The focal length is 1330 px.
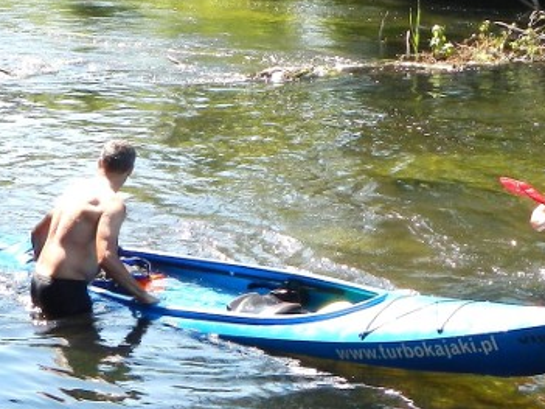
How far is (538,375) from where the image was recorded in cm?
667

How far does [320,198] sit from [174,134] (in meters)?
2.69

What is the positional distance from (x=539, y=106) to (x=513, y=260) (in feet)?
17.3

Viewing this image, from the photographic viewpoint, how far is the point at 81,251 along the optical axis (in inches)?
300

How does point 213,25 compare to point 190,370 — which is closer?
point 190,370

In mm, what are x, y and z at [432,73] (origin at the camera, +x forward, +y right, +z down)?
(15858, 1893, -1538)

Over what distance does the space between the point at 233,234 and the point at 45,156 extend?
281cm

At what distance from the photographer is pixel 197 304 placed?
7.86 m

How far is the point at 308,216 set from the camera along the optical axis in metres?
10.0

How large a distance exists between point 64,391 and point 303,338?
128 cm

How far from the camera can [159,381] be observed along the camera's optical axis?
22.3ft

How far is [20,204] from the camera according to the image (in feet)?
34.0

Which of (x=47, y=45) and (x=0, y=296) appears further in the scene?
(x=47, y=45)

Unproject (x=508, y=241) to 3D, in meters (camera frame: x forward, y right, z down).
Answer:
(9.47, 1.68, 0.27)

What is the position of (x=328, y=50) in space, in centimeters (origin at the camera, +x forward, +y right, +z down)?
(1704, 71, -194)

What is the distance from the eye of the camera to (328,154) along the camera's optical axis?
1190 centimetres

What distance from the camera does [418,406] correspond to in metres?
6.49

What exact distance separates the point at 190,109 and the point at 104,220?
6.49 meters

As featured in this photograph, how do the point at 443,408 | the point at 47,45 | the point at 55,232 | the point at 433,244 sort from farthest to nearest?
the point at 47,45
the point at 433,244
the point at 55,232
the point at 443,408

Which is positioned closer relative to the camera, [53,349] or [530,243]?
[53,349]

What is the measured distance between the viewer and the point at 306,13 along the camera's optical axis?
20420 mm

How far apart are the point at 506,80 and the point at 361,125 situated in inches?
123

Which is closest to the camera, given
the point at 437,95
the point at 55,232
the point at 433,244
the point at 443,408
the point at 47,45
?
the point at 443,408
